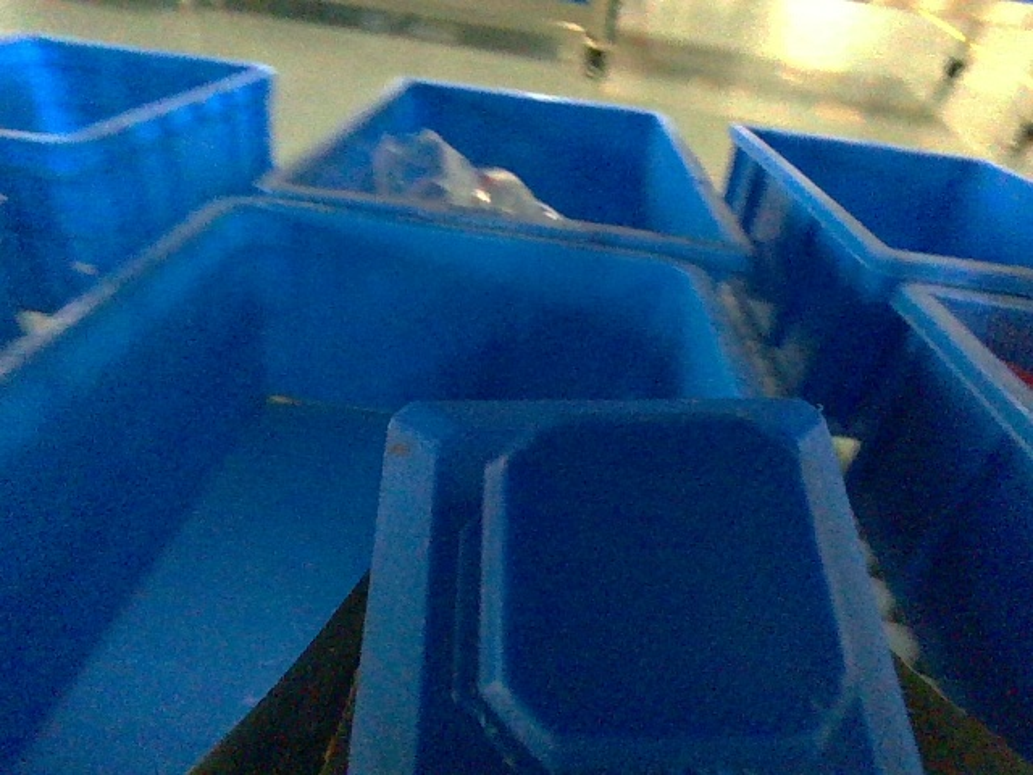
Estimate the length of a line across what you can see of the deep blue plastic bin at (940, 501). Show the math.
Real span ≈ 24.9 cm
Opposite edges: (940, 289), (940, 678)
Span in the image = 678 - 289 = 389 px
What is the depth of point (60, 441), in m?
0.279
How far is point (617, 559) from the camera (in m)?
0.061
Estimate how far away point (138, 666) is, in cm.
32.5
